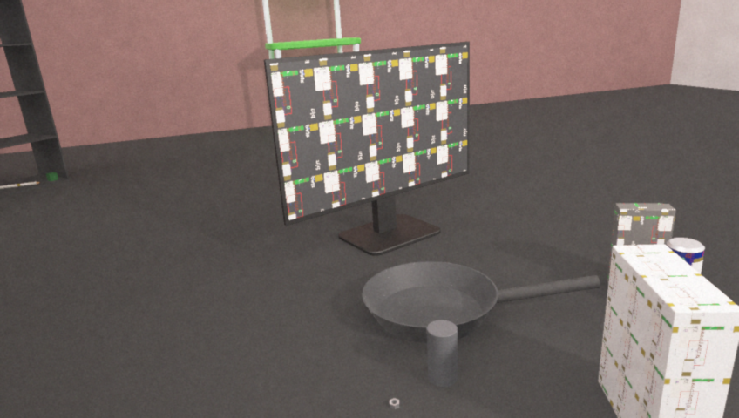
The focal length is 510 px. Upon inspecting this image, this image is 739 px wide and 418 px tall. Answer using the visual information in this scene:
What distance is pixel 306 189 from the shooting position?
1.101 meters

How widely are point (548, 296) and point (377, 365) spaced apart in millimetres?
369

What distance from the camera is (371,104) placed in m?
1.148

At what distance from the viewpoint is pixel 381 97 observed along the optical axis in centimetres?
115.9

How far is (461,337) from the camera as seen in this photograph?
0.837 metres

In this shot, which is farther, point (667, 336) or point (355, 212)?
point (355, 212)

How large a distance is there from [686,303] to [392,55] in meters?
0.822

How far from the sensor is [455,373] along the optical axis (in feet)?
2.388

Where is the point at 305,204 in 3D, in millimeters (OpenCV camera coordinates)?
(-140, -10, 1109)

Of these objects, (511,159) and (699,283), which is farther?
(511,159)

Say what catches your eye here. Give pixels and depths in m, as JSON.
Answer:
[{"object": "monitor", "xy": [369, 134], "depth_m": 1.163}, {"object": "pan", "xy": [446, 297], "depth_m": 0.959}]

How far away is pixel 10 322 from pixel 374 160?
2.645 ft

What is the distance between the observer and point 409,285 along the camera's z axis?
100.3 centimetres

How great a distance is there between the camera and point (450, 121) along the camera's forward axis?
1303 millimetres

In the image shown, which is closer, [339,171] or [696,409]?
[696,409]

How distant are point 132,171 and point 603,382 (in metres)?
1.942

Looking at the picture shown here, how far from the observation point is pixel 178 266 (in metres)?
1.174

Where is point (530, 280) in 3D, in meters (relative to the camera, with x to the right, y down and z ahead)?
(0.320, 0.143, 1.008)
